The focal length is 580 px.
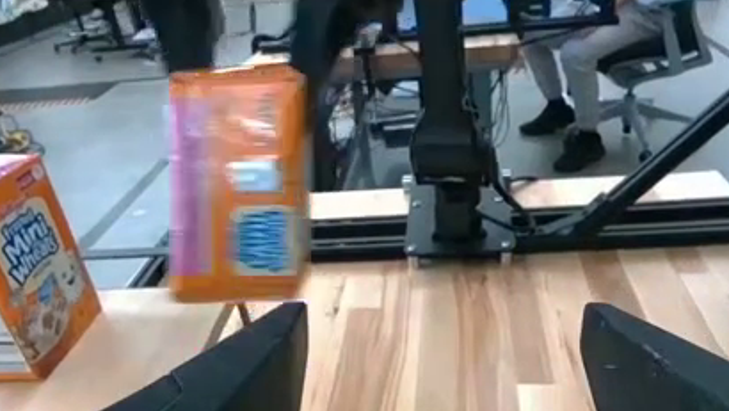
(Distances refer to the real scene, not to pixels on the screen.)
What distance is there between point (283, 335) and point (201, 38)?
0.513 feet

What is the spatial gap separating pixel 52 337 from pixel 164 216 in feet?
8.690

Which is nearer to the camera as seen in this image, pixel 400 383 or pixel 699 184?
pixel 400 383

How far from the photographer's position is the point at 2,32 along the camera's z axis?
5.329 meters

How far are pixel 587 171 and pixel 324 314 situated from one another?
210.6 centimetres

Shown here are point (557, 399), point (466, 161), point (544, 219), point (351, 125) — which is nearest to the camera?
point (557, 399)

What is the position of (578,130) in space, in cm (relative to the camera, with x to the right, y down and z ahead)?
(94.5, -32.8, 249.5)

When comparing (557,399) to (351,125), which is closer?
(557,399)

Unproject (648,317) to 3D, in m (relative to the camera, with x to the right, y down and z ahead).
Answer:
(0.277, 0.109, 0.541)

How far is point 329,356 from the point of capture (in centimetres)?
55.9

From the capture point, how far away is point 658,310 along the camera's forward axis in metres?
0.549

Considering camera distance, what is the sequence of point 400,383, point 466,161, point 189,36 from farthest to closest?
point 466,161, point 400,383, point 189,36

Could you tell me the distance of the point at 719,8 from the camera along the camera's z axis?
464.3cm

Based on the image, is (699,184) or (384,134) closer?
(699,184)

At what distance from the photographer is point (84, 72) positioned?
5.411 m

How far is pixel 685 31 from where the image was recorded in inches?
82.00

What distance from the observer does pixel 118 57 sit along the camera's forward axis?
578.9cm

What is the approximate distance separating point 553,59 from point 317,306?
7.890ft

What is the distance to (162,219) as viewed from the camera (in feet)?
9.384

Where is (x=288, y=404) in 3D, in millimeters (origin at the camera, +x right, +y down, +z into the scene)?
(-12, 33, 94)

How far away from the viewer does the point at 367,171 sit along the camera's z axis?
259.7 centimetres

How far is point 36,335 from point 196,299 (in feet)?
0.745

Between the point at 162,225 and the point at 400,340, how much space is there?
2450 millimetres
